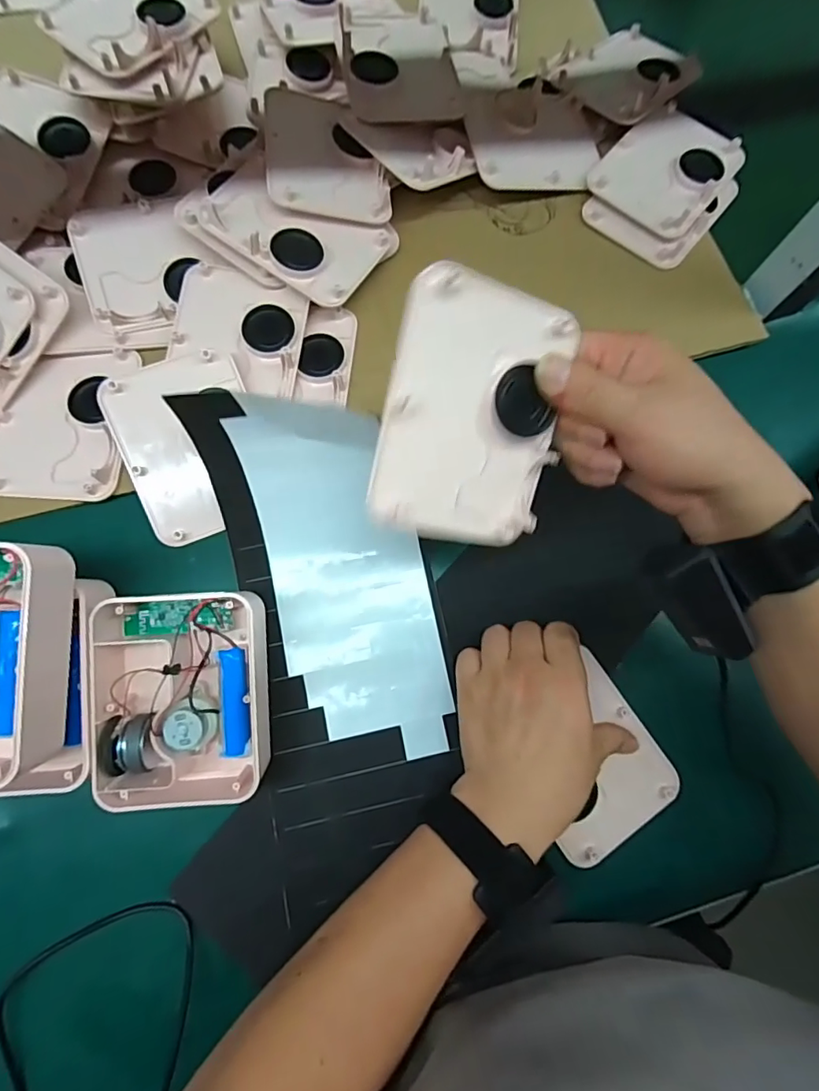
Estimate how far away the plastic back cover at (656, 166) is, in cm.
45.6
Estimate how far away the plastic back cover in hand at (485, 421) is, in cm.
27.1
